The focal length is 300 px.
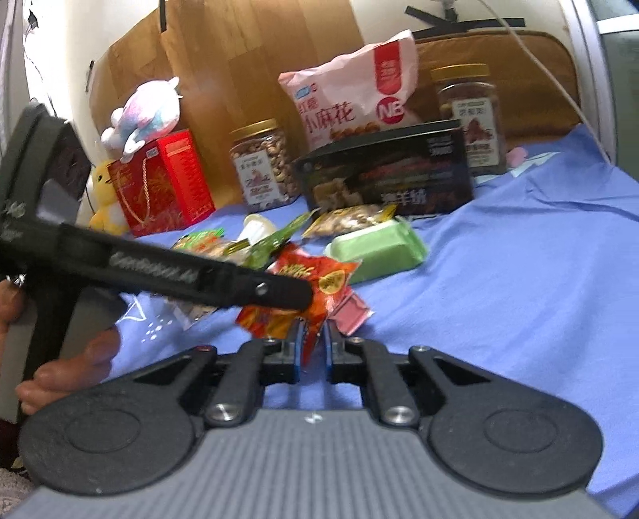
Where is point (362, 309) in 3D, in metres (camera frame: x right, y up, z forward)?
(0.028, -0.030, 0.166)

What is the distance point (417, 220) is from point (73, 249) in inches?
11.56

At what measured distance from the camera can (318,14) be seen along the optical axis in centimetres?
39.0

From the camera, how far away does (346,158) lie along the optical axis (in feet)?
1.011

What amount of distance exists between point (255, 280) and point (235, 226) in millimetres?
344

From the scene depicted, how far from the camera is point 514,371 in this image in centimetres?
11.1

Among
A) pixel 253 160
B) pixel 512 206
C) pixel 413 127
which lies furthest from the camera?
pixel 253 160

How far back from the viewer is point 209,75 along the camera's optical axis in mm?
501

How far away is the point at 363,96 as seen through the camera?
389 mm

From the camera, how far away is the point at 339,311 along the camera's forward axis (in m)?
0.161

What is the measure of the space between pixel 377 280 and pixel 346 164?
15.3cm

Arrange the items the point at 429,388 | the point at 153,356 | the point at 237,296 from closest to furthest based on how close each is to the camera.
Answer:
the point at 429,388, the point at 237,296, the point at 153,356

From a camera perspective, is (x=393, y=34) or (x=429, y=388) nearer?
(x=429, y=388)

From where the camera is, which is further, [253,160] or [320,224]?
[253,160]

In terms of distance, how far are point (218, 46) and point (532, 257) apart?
61.4cm

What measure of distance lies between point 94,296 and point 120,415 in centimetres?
10.3

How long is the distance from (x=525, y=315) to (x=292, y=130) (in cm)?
49.4

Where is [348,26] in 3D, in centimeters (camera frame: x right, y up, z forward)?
(6.1, 39.1, 39.4)

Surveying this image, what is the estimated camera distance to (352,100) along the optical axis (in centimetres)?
39.5

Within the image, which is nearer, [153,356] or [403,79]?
[153,356]

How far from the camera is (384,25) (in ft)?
1.240

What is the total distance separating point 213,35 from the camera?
1.472 ft

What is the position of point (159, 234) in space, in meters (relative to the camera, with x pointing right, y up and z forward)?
(-0.302, 0.043, 0.534)
